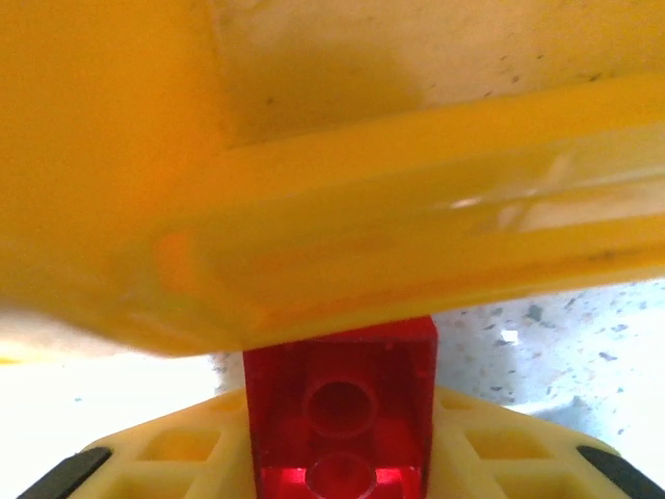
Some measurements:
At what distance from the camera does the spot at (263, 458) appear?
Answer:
It's about 7.2 cm away.
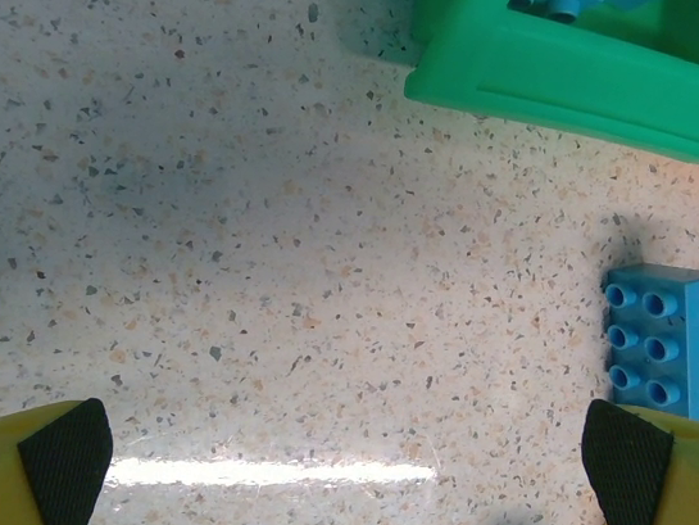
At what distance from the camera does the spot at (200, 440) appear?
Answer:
It's about 15.0 cm away.
